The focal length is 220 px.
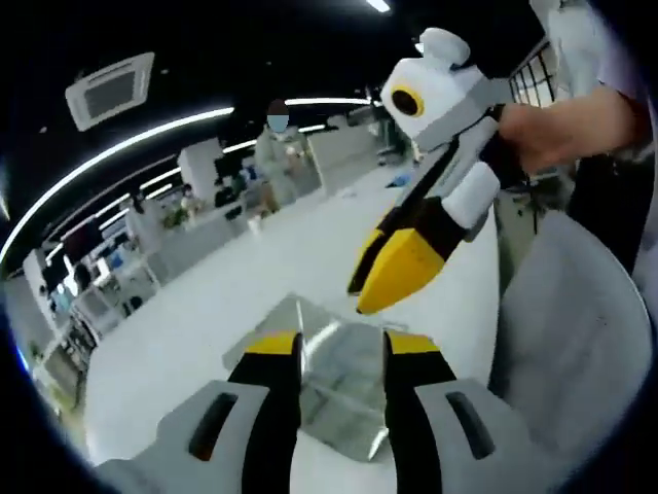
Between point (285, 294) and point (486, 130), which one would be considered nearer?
point (486, 130)

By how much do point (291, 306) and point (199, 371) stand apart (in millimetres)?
256

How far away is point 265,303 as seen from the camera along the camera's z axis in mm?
480

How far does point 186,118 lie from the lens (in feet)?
8.877

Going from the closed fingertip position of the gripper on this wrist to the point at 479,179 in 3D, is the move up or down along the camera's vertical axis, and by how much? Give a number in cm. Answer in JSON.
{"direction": "up", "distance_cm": 8.1}

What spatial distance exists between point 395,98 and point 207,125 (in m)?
5.729

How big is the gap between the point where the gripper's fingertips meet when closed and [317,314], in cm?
20.5

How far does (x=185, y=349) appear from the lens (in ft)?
1.254

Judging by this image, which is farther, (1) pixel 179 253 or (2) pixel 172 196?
(2) pixel 172 196

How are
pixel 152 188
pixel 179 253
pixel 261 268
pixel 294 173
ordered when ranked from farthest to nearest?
pixel 152 188 → pixel 294 173 → pixel 179 253 → pixel 261 268

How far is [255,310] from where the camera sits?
18.29 inches

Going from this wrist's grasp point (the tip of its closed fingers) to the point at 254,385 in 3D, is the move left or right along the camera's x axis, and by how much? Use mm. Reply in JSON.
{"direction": "left", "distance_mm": 26}

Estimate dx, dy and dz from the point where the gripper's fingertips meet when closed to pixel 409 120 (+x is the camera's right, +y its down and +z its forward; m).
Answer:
(0.056, -0.138, 0.014)

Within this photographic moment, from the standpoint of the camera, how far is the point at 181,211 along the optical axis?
2.653 meters

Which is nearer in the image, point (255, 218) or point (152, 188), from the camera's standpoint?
point (255, 218)

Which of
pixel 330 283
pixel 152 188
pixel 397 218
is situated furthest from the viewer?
pixel 152 188

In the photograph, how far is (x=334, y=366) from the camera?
22.8 centimetres

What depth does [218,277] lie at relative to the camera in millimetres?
718

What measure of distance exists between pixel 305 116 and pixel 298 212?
4.502 m

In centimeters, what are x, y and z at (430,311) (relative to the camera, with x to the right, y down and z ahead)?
(14.7, 11.3, 31.0)

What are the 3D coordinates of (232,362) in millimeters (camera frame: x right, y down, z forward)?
(-143, 168, 241)

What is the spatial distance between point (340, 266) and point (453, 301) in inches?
11.23

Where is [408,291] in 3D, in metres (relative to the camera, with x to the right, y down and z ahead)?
(0.038, 0.028, 0.110)

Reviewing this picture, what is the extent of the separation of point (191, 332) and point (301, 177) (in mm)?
1350

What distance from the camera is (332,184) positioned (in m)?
1.237

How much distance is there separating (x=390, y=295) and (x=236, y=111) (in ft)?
17.425

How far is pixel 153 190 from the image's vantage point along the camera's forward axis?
424.5 cm
